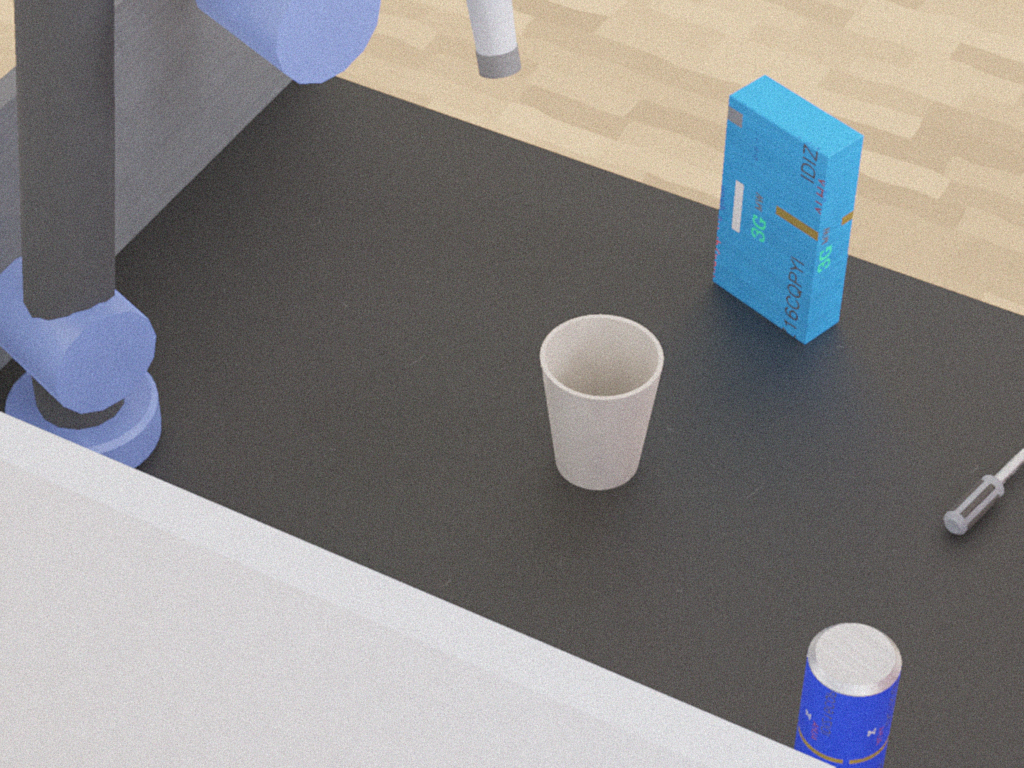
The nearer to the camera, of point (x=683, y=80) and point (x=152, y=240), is point (x=152, y=240).
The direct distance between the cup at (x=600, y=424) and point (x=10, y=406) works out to 0.40 meters.
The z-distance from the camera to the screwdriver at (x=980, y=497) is 1.64 meters.
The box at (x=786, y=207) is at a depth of 1.71 meters.
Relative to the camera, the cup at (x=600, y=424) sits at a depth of 1.61 meters.
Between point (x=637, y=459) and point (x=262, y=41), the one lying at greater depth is point (x=637, y=459).
